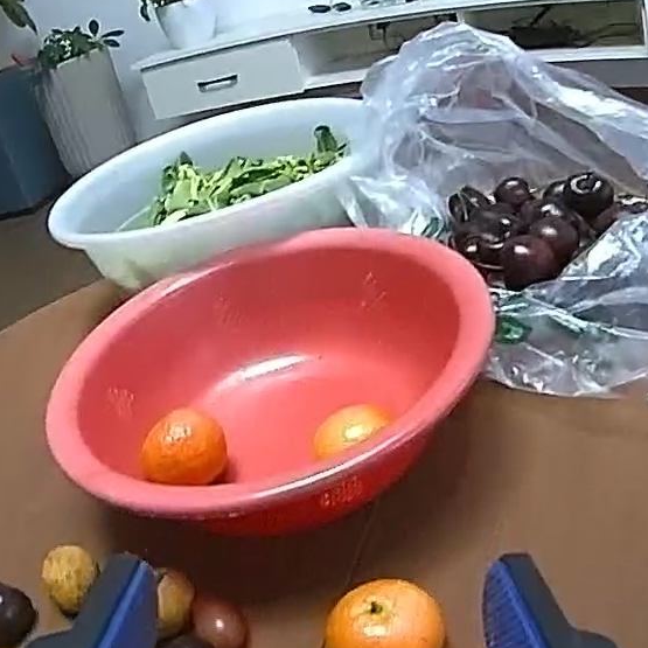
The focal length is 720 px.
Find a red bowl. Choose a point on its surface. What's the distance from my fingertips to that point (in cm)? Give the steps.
Where the fingertips would meet: at (324, 583), depth ≈ 12.9 cm
Red bowl: at (266, 339), depth ≈ 38.0 cm
Forward = object depth − fingertip depth = 38.0 − 12.9 = 25.1 cm
Right of the fingertips ≈ -2.8 cm
Down from the fingertips ≈ -6.2 cm
Distance = √(forward² + right² + down²) = √(25.1² + (-2.8)² + (-6.2)²) = 26.0 cm
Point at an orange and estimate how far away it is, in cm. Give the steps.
Pixel: (383, 639)
Edge pixels: (325, 636), (445, 636)
Apparent size = 445 − 325 = 120 px
Real size ≈ 3.7 cm
Depth = focal length × real size / apparent size = 720 × 3.7 / 120 = 22.2 cm
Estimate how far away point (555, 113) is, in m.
0.35
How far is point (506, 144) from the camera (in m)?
0.38
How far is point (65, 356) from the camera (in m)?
0.46
